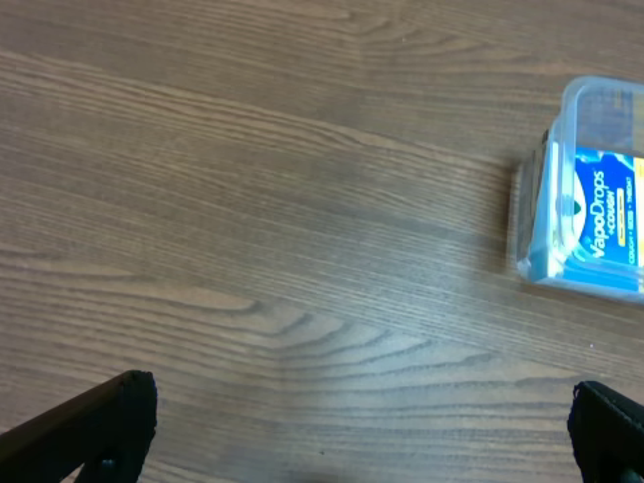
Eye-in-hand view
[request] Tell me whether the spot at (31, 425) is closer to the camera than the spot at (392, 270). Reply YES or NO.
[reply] YES.
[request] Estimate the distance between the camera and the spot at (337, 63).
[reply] 392 millimetres.
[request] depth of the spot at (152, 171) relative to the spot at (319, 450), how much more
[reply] 61 millimetres.
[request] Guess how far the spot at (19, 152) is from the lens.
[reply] 368 millimetres.
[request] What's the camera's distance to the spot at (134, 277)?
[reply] 338 millimetres.
